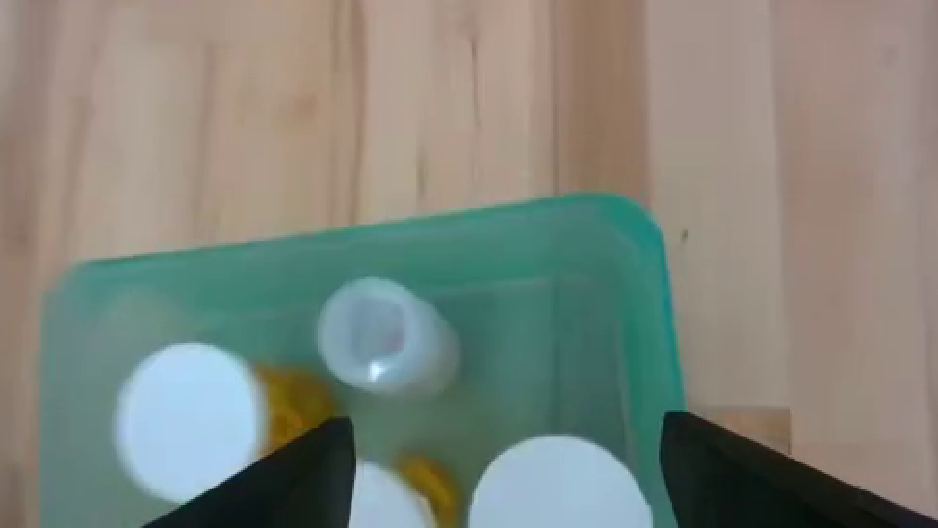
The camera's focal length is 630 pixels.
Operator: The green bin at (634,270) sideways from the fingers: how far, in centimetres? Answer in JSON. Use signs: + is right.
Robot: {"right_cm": 5.7}
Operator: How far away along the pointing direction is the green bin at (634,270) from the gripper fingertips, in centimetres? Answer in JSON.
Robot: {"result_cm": 12.1}
